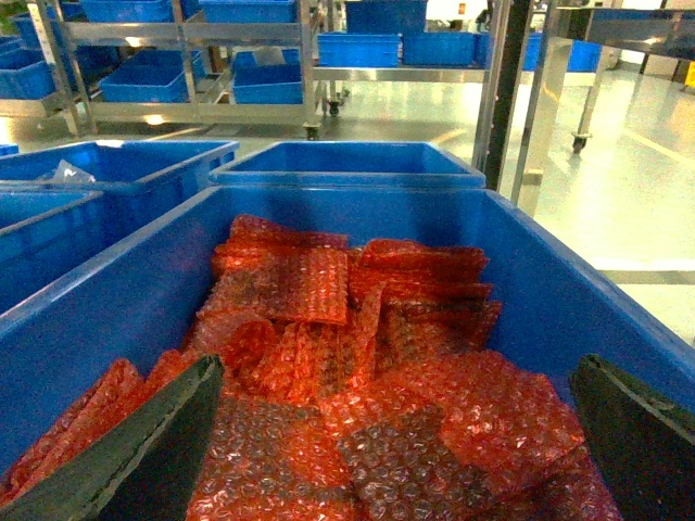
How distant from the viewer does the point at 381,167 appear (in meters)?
0.984

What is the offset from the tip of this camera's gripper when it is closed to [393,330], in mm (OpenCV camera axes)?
(28, 35, 317)

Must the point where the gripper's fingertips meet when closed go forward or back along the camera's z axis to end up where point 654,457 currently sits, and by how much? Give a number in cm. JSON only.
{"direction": "back", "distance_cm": 2.3}

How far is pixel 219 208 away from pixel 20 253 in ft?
0.653

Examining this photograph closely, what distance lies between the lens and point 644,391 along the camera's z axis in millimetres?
86

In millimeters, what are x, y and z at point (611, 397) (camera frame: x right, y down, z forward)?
(52, 26, 88)

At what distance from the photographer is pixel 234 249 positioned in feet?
1.611

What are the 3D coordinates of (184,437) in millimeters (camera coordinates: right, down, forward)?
(-32, 31, 80)

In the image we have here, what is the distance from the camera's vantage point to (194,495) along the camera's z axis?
212mm

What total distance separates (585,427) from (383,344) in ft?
1.040

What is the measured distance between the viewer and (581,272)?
295mm

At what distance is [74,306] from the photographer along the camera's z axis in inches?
10.51

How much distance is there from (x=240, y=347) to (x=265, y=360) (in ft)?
0.082

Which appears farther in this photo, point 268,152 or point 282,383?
point 268,152

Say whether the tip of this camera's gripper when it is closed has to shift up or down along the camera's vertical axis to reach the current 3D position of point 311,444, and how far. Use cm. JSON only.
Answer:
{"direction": "down", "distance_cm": 8.0}

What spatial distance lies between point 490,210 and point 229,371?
34.9cm

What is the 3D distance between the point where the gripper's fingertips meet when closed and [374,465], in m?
0.162

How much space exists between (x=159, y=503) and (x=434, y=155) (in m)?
0.846

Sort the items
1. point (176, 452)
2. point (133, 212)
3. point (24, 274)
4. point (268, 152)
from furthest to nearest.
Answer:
point (268, 152), point (133, 212), point (24, 274), point (176, 452)

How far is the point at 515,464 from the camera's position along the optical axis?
9.21 inches

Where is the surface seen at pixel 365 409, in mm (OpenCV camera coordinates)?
(7, 89, 276)

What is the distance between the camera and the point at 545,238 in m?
0.365

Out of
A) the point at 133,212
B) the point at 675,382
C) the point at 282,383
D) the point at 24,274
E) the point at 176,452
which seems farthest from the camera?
the point at 133,212

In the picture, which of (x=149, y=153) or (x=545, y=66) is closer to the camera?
(x=545, y=66)

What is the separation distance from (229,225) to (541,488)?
0.441 m

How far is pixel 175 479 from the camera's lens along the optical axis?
0.258 ft
